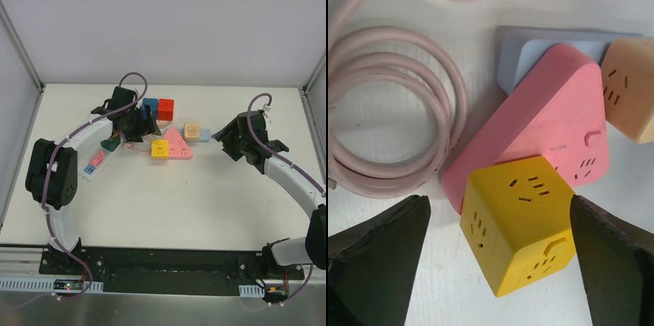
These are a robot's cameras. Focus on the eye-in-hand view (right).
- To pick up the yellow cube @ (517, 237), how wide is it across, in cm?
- Approximately 7.4 cm.
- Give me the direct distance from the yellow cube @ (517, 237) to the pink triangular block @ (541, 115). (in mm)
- Approximately 78 mm.
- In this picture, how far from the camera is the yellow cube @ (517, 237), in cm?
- Approximately 15.5 cm.
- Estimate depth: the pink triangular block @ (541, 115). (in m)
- Approximately 0.185 m.
